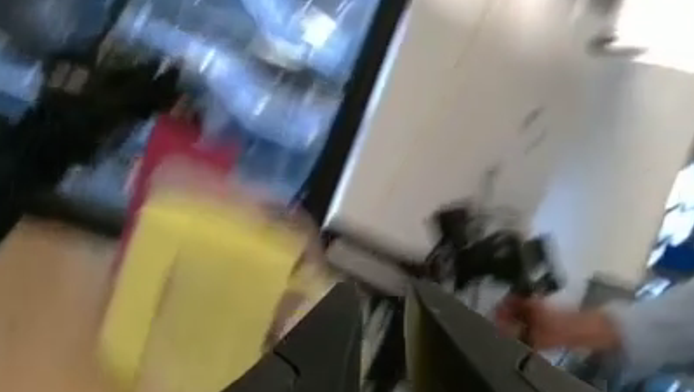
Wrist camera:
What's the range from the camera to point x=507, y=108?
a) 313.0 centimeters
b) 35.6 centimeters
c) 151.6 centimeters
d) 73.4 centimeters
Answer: a) 313.0 centimeters
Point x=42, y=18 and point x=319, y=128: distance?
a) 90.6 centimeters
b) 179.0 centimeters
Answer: b) 179.0 centimeters
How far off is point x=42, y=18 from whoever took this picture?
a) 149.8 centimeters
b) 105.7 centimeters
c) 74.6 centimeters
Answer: b) 105.7 centimeters
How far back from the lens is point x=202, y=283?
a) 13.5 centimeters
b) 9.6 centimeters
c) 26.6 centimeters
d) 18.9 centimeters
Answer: c) 26.6 centimeters
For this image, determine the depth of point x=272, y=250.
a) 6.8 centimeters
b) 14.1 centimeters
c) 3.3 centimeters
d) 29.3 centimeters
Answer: d) 29.3 centimeters
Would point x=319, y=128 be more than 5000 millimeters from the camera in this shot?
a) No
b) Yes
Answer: a) No
